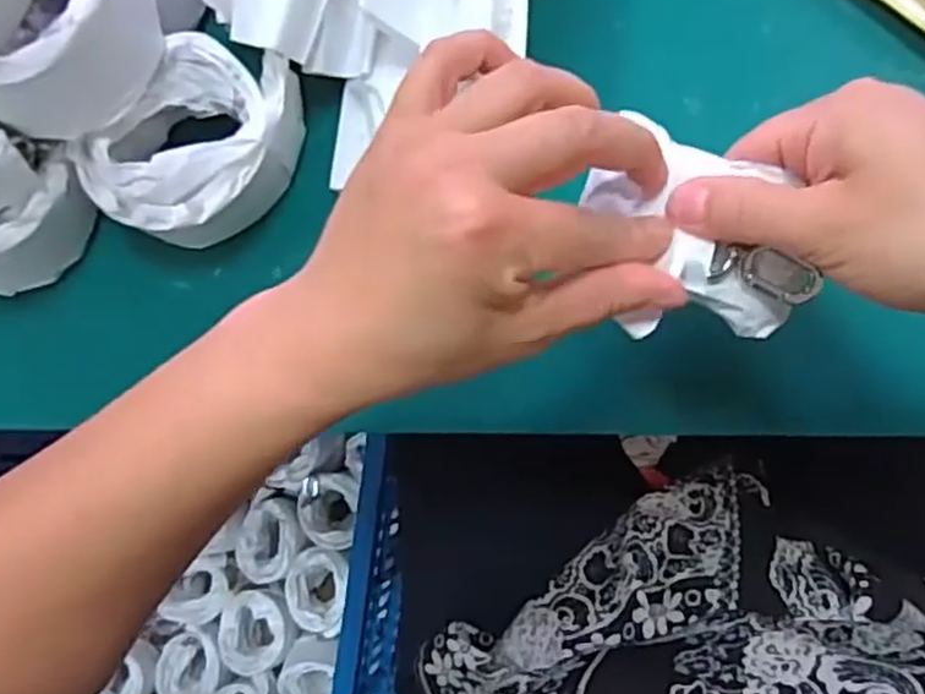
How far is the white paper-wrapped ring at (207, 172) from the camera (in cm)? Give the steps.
Endpoints: (280, 55), (121, 224)
Real span ≈ 11.4 cm
Apparent span = √((280 - 121)² + (224 - 55)²) = 232 px
Focal length ≈ 810 px
Depth = focal length × real span / apparent span = 810 × 11.4 / 232 = 39.8 cm
